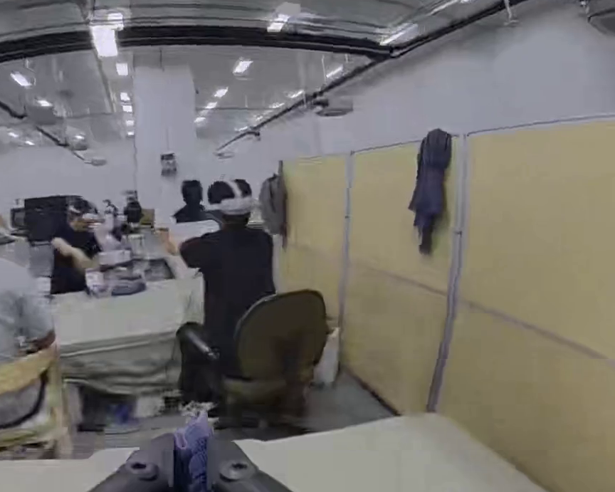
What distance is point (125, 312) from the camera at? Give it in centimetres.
Somewhere near 232.6 cm.
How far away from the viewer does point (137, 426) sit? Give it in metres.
About 1.902 m from the camera.
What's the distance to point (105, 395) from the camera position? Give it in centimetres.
It's about 194.5 cm away.
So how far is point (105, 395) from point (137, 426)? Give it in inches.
They're about 10.2 in apart.
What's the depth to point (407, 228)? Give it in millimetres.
It's 2136 mm away.
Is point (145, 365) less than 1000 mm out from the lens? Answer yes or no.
No
